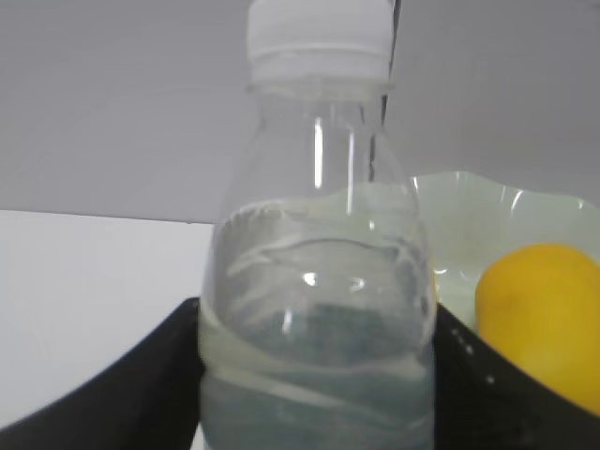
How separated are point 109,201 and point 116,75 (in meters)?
0.10

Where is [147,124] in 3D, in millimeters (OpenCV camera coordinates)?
(-111, -61, 335)

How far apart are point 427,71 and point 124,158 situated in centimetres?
22.6

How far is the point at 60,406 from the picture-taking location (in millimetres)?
72

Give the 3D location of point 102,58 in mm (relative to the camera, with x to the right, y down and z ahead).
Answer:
(-133, -101, 313)

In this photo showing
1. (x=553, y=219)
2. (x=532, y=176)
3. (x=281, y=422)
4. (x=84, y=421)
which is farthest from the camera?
(x=532, y=176)

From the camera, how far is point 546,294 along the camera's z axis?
8.13 inches

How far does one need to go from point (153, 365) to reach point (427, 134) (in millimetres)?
269

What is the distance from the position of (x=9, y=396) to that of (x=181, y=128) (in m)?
0.20

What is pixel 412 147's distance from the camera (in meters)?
0.32

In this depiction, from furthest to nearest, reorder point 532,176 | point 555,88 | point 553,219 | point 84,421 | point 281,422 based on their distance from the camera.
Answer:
point 532,176, point 555,88, point 553,219, point 281,422, point 84,421

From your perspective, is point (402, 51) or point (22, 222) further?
point (22, 222)

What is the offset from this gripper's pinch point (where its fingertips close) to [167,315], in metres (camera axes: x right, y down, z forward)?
(-0.076, 0.028, 0.138)

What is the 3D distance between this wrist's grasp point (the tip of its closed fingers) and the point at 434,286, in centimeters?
18.7

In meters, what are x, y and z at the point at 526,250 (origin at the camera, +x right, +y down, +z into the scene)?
(0.115, 0.022, 0.237)

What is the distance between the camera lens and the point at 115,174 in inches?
14.02

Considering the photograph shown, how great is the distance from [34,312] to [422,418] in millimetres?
235

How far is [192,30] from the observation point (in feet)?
0.98

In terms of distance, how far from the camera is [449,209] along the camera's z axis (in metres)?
0.30

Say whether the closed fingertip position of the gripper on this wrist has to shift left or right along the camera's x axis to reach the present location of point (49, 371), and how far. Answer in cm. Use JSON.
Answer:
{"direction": "left", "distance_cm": 12.1}

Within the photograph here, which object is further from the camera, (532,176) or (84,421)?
(532,176)

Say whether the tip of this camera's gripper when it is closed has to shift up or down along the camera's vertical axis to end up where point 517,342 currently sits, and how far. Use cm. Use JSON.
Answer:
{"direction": "down", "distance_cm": 2.4}

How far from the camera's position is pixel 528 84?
0.30 m

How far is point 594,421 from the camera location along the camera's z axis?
68 mm

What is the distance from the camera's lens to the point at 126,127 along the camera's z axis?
338 mm

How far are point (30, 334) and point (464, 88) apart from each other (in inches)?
11.39

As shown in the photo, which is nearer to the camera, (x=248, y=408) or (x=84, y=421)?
(x=84, y=421)
